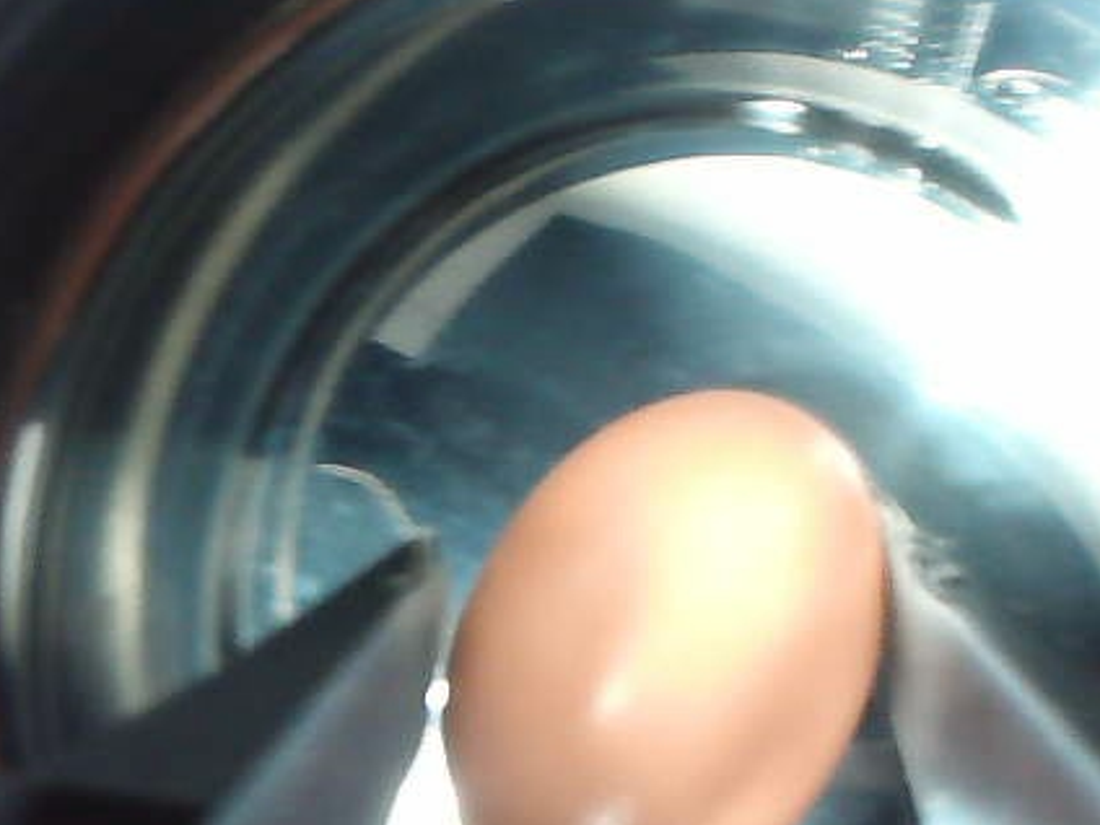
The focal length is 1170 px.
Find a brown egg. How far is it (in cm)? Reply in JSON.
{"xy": [662, 670], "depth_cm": 10.4}
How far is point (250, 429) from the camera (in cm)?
16.8
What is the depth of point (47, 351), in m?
0.142
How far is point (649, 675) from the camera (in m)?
0.104
